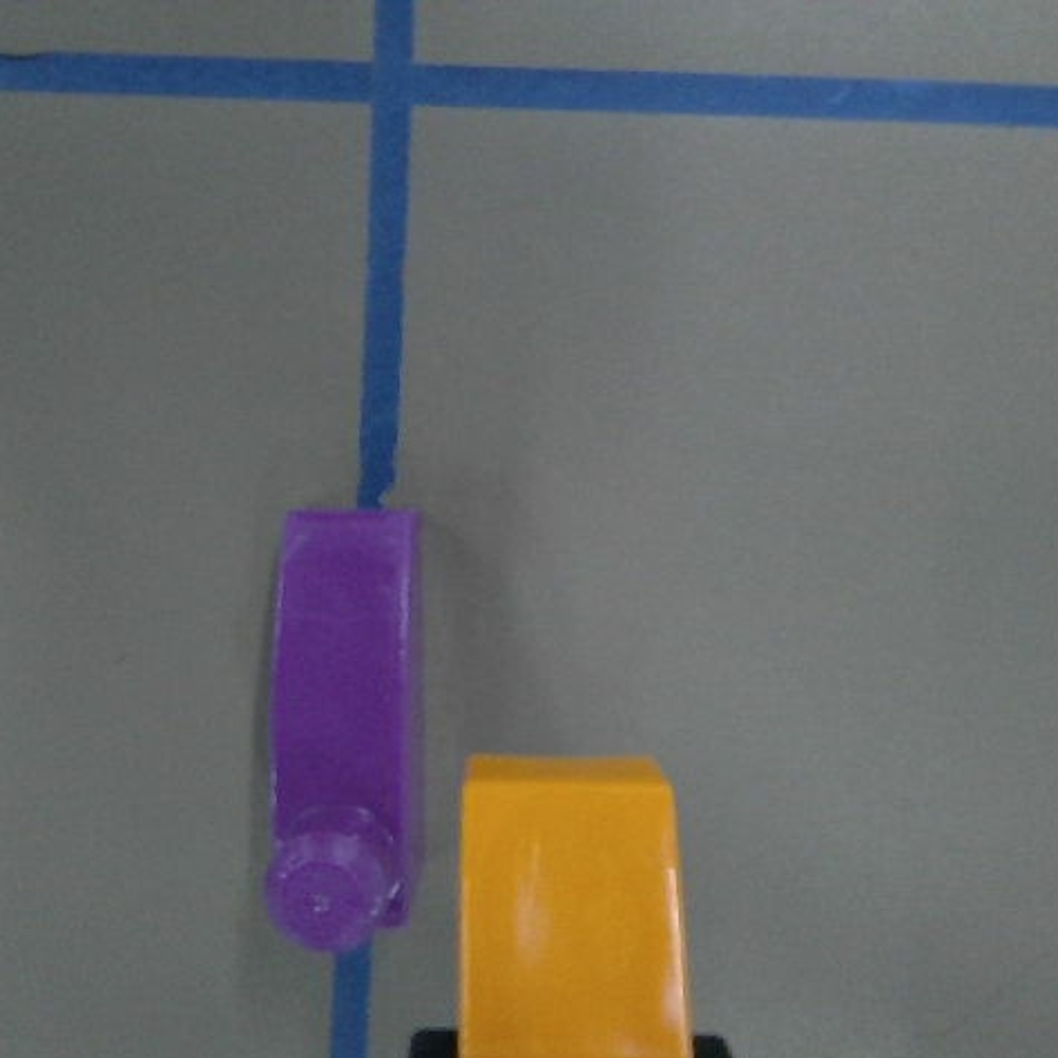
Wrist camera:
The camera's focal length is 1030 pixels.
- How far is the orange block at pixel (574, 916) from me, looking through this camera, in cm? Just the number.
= 14.6
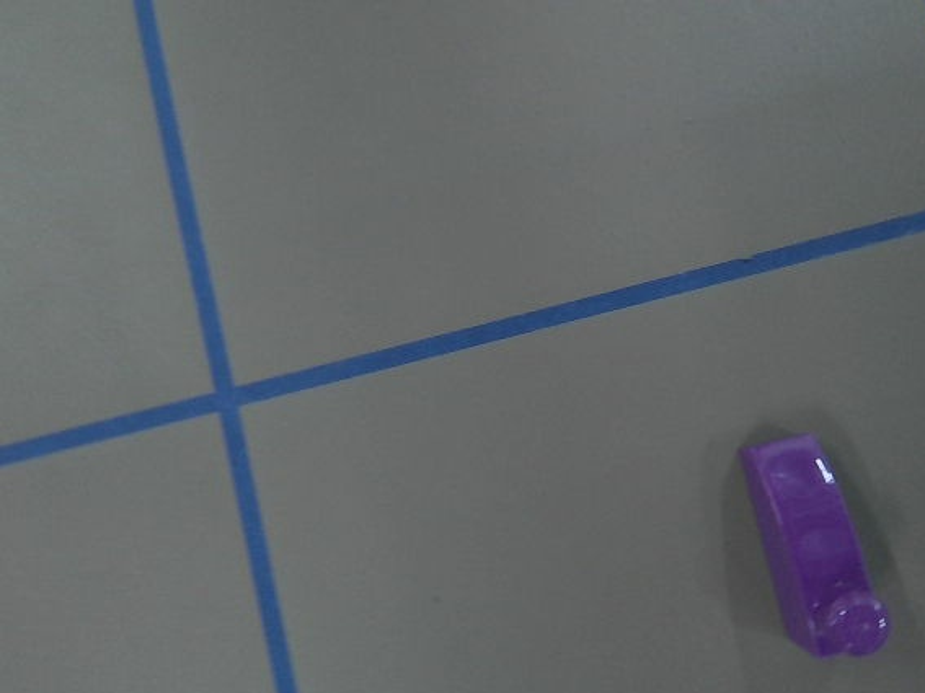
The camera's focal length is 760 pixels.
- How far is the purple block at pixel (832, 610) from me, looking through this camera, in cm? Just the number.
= 33.6
